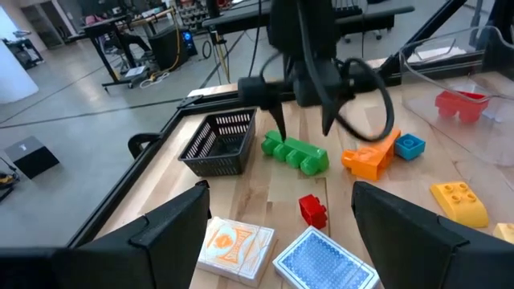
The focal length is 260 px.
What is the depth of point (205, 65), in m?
4.349
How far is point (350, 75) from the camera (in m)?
0.349
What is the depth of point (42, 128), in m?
3.621
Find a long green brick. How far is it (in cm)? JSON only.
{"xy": [303, 156], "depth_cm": 41.3}
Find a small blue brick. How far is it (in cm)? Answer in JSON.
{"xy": [409, 145], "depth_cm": 37.9}
